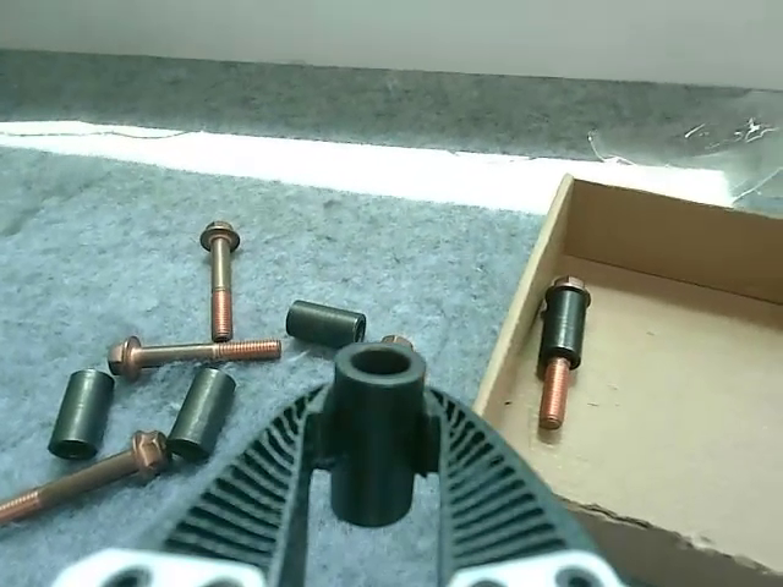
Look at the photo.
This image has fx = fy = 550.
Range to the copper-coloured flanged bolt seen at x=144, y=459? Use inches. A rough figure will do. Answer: 9 inches
